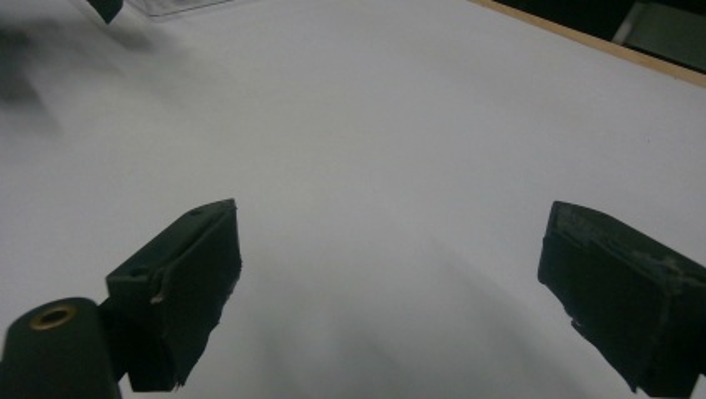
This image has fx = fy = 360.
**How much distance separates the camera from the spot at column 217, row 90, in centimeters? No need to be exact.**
25

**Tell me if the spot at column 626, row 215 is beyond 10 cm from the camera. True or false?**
true

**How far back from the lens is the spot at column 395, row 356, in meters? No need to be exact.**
0.14

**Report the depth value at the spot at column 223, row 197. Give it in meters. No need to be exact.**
0.18

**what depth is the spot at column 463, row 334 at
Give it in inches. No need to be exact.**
6

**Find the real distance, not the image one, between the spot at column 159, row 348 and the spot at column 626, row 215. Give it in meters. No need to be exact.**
0.23

